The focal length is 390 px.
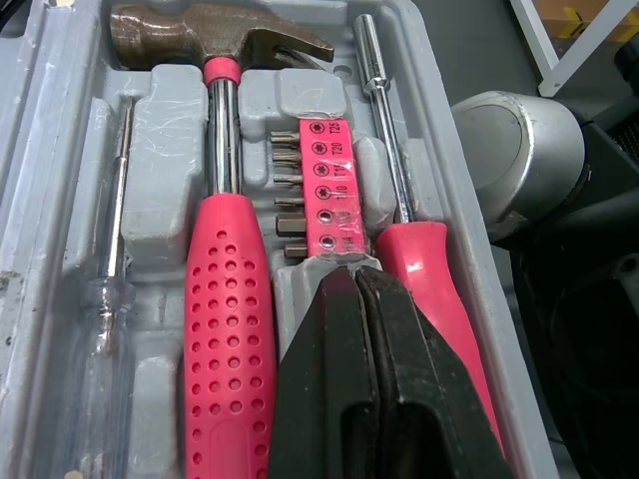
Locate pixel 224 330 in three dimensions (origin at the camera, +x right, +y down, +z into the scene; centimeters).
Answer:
(-2.2, 2.0, 8.9)

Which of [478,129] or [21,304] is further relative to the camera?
[478,129]

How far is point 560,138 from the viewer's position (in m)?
0.212

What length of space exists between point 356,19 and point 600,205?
0.155m

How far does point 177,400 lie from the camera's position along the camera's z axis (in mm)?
92

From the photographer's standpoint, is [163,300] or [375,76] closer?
[163,300]

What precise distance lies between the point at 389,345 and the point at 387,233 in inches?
1.90

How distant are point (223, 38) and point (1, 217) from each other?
8.0 cm

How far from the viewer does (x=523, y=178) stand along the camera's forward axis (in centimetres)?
21.0

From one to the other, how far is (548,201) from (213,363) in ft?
0.680

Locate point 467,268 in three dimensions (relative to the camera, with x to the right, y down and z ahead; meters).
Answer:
(0.041, 0.007, 0.107)

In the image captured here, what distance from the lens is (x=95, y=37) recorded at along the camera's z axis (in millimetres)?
120

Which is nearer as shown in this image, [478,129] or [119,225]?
[119,225]

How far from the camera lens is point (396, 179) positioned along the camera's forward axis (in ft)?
0.384

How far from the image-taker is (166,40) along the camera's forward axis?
0.122 meters

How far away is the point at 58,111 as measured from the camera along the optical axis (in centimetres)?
10.5

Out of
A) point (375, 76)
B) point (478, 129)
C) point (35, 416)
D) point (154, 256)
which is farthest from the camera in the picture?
point (478, 129)

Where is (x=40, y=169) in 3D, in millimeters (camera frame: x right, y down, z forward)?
(-71, -19, 99)

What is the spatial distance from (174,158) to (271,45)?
0.177 feet

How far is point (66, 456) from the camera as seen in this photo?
85 mm

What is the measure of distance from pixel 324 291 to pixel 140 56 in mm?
103

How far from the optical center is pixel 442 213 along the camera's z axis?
0.115 meters

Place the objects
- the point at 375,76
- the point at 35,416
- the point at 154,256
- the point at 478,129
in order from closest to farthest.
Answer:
1. the point at 35,416
2. the point at 154,256
3. the point at 375,76
4. the point at 478,129
